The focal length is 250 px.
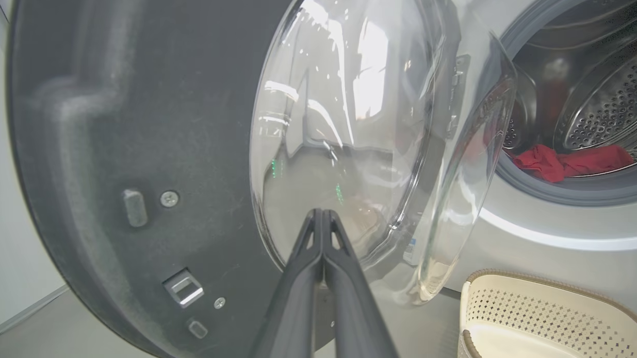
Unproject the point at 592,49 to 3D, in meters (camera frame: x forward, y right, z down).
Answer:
(0.518, 0.597, -0.285)

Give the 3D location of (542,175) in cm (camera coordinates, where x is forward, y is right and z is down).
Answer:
(41.8, 38.3, -0.6)

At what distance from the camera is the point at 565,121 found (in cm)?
59.8

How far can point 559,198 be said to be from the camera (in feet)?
1.346

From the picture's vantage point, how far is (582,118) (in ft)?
1.892

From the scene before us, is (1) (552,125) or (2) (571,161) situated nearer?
(2) (571,161)

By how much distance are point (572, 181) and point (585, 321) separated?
265mm

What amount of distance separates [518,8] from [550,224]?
35.5 cm

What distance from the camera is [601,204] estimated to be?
382 millimetres

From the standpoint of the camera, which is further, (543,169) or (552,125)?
(552,125)

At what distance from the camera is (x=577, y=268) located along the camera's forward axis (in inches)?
16.87

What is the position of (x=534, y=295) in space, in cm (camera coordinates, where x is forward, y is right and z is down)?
(47.7, 43.2, 23.4)

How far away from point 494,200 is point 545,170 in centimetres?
9.3

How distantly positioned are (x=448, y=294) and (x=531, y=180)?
300mm

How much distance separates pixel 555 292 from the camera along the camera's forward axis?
45.3cm

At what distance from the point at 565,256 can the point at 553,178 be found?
0.152 metres

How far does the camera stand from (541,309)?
47.4 centimetres

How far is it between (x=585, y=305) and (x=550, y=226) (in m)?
0.164

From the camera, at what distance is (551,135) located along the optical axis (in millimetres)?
624

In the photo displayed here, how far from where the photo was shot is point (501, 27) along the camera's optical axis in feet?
1.146
